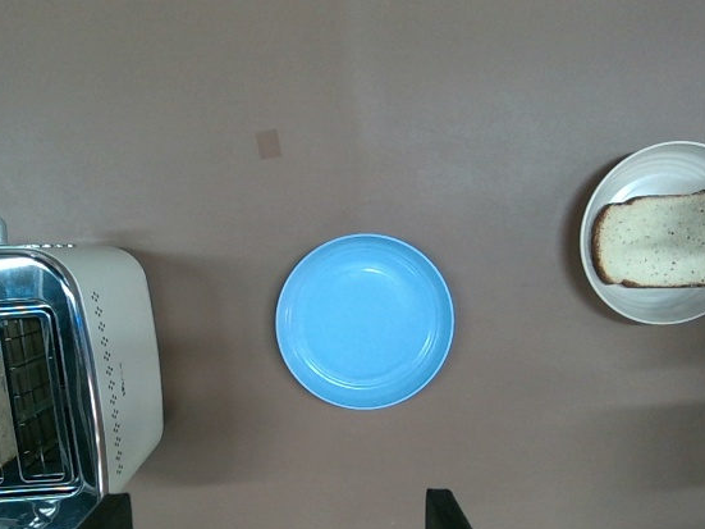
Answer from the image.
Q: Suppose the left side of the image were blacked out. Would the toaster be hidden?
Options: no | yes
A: yes
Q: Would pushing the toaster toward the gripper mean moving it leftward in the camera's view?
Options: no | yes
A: no
